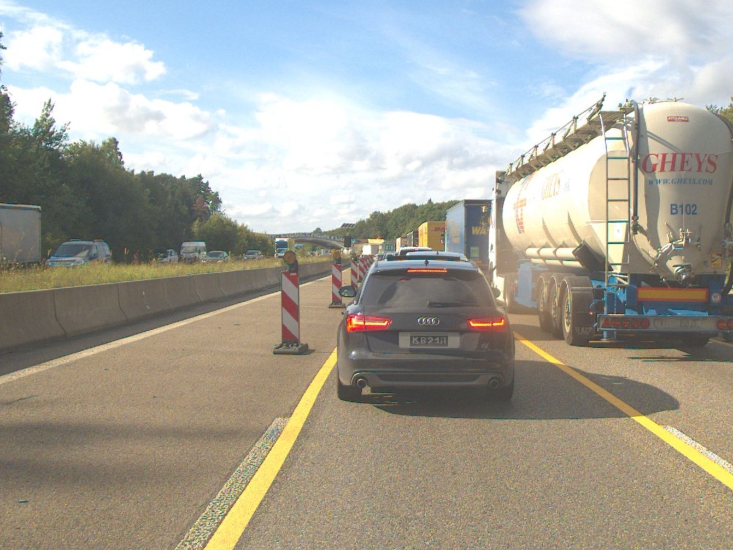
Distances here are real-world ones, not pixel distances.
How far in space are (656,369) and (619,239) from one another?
1.92m

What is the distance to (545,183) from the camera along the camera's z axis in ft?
58.2

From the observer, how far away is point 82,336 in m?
16.5

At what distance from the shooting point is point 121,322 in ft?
61.6

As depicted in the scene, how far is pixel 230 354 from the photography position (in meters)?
13.6

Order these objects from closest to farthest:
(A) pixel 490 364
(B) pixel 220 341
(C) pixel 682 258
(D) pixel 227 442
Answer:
1. (D) pixel 227 442
2. (A) pixel 490 364
3. (C) pixel 682 258
4. (B) pixel 220 341

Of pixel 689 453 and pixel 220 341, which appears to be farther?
pixel 220 341

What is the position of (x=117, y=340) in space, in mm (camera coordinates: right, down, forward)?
(-4223, 1066, 15404)

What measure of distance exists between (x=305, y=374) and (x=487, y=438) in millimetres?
4460

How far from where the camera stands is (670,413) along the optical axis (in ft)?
27.8

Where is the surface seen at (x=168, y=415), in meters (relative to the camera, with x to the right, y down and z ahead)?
(-1.86, 1.26, 8.50)

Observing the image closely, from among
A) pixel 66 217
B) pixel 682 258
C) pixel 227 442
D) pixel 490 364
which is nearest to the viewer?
pixel 227 442

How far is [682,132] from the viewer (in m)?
12.6

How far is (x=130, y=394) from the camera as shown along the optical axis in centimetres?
976

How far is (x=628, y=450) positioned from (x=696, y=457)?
1.89 ft

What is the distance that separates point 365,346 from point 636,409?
2.82 metres

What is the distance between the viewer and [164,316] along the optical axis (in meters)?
21.6

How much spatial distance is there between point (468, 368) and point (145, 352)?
22.9 feet

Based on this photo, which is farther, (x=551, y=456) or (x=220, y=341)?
(x=220, y=341)

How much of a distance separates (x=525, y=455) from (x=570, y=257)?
9.43 m

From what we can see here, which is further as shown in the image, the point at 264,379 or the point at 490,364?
the point at 264,379

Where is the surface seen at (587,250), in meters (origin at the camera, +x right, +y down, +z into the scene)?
(3.68, -0.39, 14.45)

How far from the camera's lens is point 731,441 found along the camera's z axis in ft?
23.6
